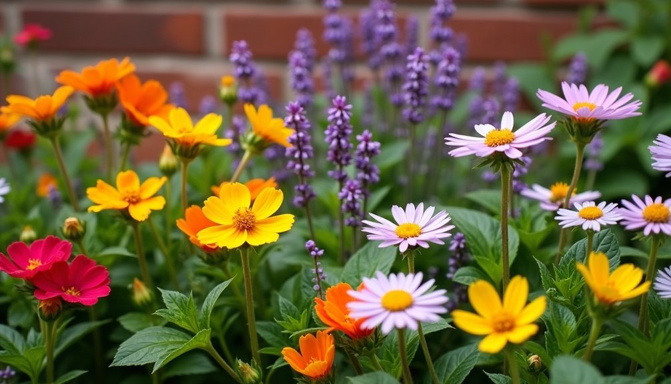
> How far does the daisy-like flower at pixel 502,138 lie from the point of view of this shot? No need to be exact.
approx. 0.56 metres
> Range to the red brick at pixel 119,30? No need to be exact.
approx. 1.17 metres
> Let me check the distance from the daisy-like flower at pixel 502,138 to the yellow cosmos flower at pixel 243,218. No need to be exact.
approx. 0.16 metres
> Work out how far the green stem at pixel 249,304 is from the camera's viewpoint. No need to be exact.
approx. 0.61 metres
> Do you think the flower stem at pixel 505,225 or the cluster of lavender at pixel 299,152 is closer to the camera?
the flower stem
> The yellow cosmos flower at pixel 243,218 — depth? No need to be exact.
approx. 0.59 metres
